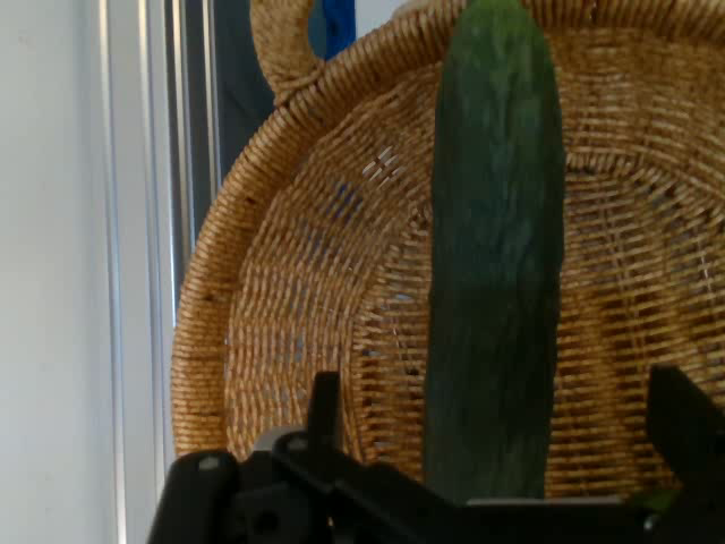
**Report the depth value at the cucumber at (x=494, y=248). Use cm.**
19 cm.

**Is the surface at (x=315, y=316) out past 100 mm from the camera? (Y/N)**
Y.

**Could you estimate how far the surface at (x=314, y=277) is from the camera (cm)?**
28 cm.

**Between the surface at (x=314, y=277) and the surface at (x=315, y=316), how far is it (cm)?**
2 cm.

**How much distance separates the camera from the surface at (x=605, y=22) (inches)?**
8 in.

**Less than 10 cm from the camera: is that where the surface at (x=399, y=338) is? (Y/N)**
N.

